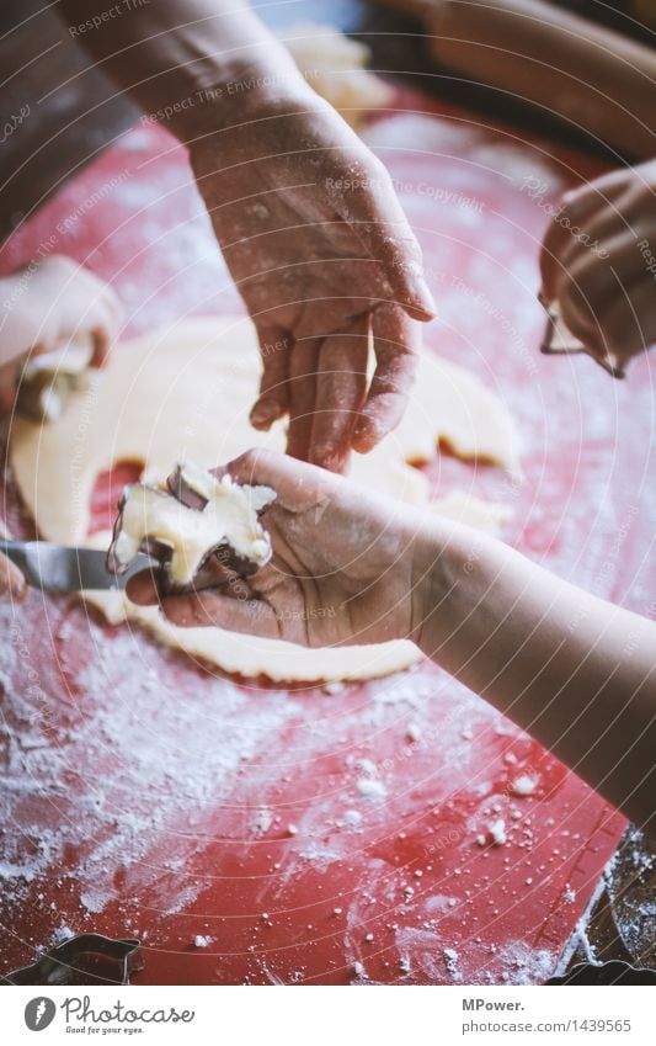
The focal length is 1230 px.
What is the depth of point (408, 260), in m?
0.60
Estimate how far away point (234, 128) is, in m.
0.61
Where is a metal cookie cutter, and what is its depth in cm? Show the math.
Position in the image: (569, 341)
Edge pixels: (538, 300), (623, 377)
Size in pixels = sqrt((623 - 538)**2 + (377 - 300)**2) = 115 px
Real size ~ 6.3 cm
Distance from the camera = focal length * real size / size in pixels = 1230 * 6.3 / 115 = 67.4 cm
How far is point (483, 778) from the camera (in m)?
0.62
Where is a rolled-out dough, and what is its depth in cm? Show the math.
Position in the image: (211, 431)
Edge pixels: (11, 446), (513, 465)
Size in pixels = sqrt((513 - 11)**2 + (465 - 446)**2) = 502 px
Real size ~ 27.9 cm
Distance from the camera = focal length * real size / size in pixels = 1230 * 27.9 / 502 = 68.4 cm
